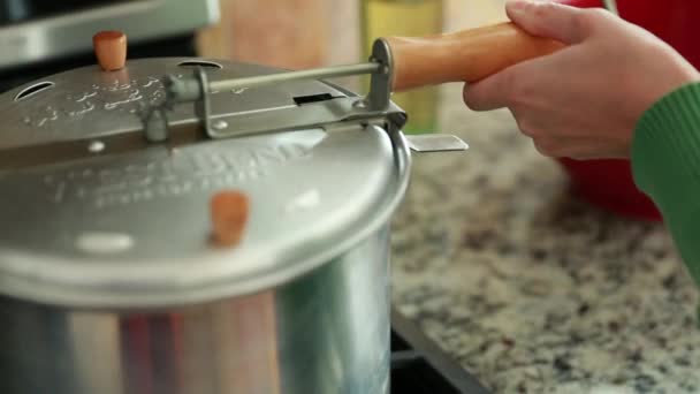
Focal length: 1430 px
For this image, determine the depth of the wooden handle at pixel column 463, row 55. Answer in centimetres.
79.2 centimeters

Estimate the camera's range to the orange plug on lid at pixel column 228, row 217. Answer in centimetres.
65.7 centimeters

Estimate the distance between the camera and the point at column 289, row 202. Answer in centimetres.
69.6 centimeters

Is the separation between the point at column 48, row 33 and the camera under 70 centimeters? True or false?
false

